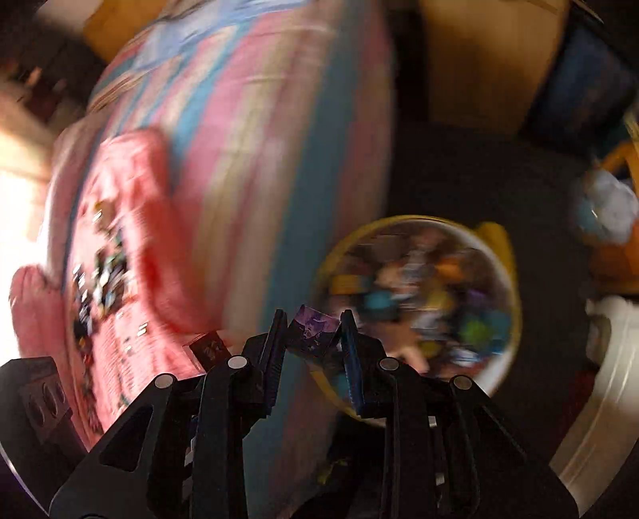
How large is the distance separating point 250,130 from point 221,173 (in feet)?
0.20

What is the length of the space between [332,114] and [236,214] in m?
0.17

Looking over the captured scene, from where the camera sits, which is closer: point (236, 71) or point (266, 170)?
point (266, 170)

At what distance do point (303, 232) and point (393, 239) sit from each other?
93mm

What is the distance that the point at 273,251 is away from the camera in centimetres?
24.6

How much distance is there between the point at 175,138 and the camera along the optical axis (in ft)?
1.00

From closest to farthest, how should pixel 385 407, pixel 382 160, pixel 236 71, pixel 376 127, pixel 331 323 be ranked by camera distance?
pixel 385 407
pixel 331 323
pixel 236 71
pixel 376 127
pixel 382 160

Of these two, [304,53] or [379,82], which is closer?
[304,53]

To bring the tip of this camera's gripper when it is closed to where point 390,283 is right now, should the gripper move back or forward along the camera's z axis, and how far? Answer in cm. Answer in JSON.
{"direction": "forward", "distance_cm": 10.6}

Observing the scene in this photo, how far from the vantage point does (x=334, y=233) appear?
0.925ft

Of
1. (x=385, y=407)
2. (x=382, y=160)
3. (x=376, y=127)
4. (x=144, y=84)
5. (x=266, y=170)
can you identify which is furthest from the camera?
(x=144, y=84)

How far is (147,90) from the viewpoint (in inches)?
18.61

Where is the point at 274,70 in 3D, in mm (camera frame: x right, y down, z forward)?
(-56, -252, 259)

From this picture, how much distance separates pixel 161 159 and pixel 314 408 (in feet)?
1.39

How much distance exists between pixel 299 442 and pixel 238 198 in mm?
364

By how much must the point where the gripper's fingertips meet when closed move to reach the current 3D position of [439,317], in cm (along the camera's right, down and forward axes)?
(10.7, 1.6, 6.4)

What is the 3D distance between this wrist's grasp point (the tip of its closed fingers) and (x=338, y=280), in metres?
0.13

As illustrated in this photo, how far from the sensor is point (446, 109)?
1.988ft

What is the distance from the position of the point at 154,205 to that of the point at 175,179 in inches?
2.31

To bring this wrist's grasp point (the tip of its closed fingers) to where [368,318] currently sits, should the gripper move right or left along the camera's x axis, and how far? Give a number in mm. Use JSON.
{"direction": "right", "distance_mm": 50}

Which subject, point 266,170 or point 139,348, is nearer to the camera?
point 266,170

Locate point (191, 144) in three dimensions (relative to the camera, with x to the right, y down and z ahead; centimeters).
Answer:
(-17.1, -15.7, 28.5)

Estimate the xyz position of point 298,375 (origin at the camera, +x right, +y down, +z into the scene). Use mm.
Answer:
(-21, 137, 265)

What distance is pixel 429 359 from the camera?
0.677ft

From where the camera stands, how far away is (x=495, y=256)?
0.689ft

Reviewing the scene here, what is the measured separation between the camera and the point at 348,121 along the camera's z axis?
28.7 centimetres

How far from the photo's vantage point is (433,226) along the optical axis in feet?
0.79
